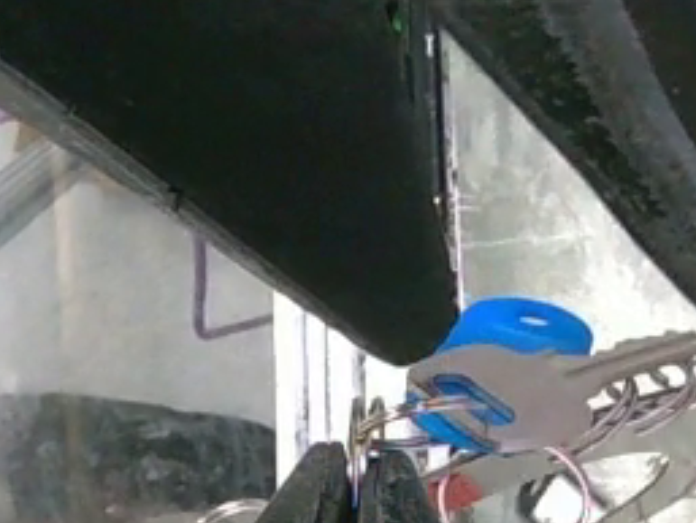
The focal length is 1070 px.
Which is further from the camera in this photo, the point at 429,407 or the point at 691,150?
the point at 429,407

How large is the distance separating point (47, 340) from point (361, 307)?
483 mm

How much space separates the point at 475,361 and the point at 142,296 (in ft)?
1.423

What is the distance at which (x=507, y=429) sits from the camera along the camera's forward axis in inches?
5.56

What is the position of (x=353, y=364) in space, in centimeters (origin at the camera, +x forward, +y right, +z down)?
(47.9, 0.3, 4.7)

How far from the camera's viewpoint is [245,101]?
13.4 centimetres

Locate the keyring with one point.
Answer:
[575,486]

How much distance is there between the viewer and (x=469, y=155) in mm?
470

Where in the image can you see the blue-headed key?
(499, 364)

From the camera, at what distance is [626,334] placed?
0.413m

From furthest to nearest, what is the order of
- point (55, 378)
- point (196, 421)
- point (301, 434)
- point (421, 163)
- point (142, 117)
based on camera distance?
1. point (55, 378)
2. point (196, 421)
3. point (301, 434)
4. point (421, 163)
5. point (142, 117)

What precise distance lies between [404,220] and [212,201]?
0.029 metres

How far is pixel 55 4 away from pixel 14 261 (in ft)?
1.727

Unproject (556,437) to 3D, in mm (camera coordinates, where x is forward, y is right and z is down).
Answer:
(143, 28, 24)

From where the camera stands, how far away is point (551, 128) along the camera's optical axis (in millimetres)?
76

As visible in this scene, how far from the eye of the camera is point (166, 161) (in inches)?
5.06

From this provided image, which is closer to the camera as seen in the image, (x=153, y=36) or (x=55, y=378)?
(x=153, y=36)

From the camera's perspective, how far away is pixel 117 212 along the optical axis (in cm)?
58.4

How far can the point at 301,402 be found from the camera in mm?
490
